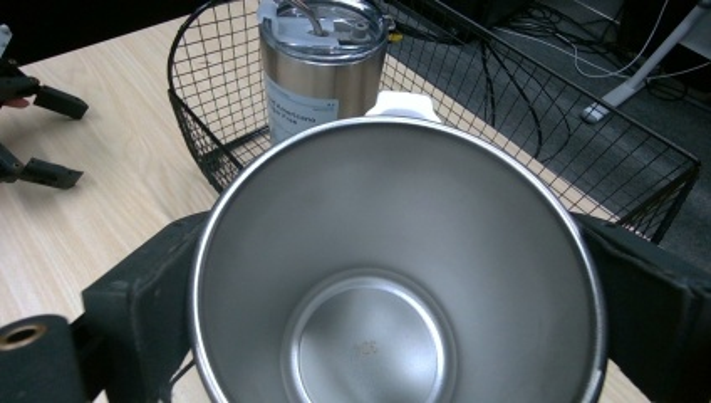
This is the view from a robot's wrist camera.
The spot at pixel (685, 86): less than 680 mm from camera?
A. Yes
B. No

B

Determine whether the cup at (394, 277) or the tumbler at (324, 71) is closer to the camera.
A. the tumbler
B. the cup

B

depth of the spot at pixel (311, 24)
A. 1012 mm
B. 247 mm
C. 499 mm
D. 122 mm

B

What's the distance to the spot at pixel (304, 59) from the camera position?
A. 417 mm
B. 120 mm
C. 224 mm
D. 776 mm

C

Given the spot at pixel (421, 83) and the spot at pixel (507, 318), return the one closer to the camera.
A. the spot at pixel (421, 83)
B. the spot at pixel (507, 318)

B

